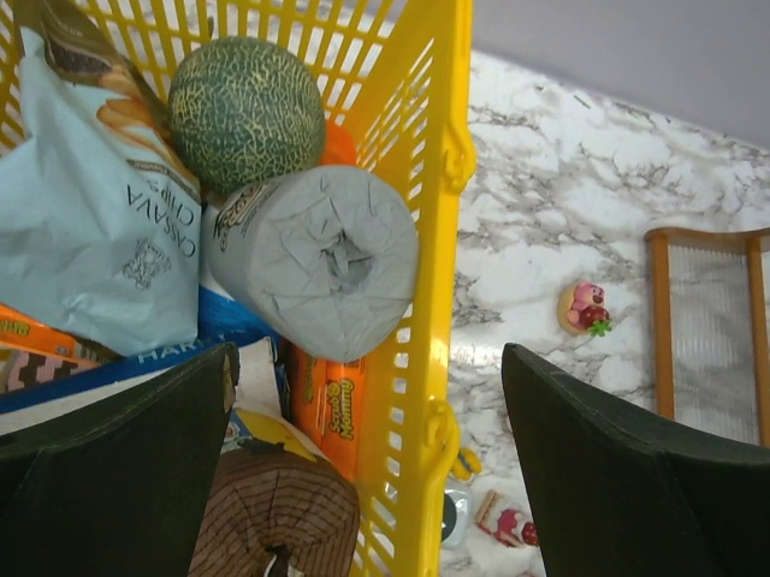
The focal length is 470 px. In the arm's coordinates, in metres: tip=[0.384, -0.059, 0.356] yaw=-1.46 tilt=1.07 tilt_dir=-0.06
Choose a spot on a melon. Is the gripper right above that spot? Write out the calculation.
Melon: pixel (247, 123)
Spot straight below the gripper: (289, 366)
Error right in the image ≈ -0.042 m
Error up in the image ≈ 0.159 m
Image right, in the arm's axes = (cos(yaw), sin(yaw)) = (cos(-1.46), sin(-1.46)) = (0.111, -0.994)
Image up, in the arm's axes = (-sin(yaw), cos(yaw)) = (0.994, 0.111)
Move = error right × image right + error up × image up = -0.042 × (0.111, -0.994) + 0.159 × (0.994, 0.111) = (0.153, 0.059) m
Goal = tip + move = (0.384, -0.059) + (0.153, 0.059) = (0.537, 0.000) m
Length of the move = √(0.153² + 0.059²) = 0.164 m
Lined up (within 0.02 m)? 0.164 ≥ 0.02, so no
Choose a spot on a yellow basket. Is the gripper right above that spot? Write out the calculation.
Yellow basket: pixel (389, 63)
Spot straight below the gripper: (289, 366)
Error right in the image ≈ 0.064 m
Error up in the image ≈ 0.238 m
Image right, in the arm's axes = (cos(yaw), sin(yaw)) = (cos(-1.46), sin(-1.46)) = (0.111, -0.994)
Image up, in the arm's axes = (-sin(yaw), cos(yaw)) = (0.994, 0.111)
Move = error right × image right + error up × image up = 0.064 × (0.111, -0.994) + 0.238 × (0.994, 0.111) = (0.244, -0.037) m
Goal = tip + move = (0.384, -0.059) + (0.244, -0.037) = (0.628, -0.096) m
Length of the move = √(0.244² + (-0.037)²) = 0.247 m
Lined up (within 0.02 m)? 0.247 ≥ 0.02, so no
